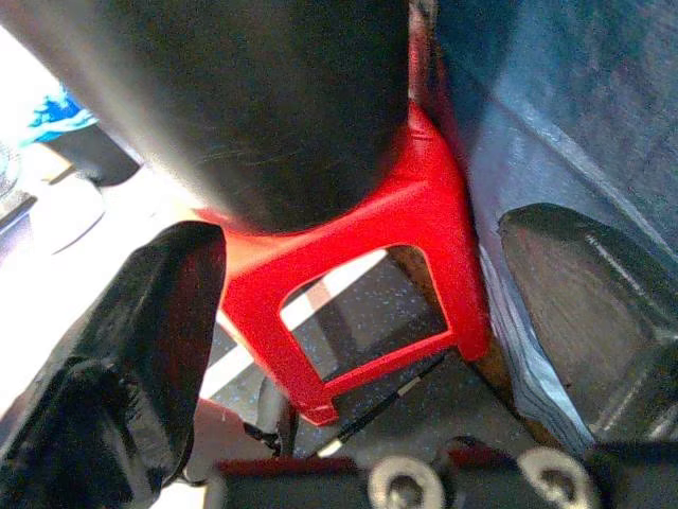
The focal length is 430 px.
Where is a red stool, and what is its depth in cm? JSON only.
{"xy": [415, 209], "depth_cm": 38.8}
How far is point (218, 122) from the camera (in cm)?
26.0
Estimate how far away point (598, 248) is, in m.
0.071
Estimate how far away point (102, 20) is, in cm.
19.9
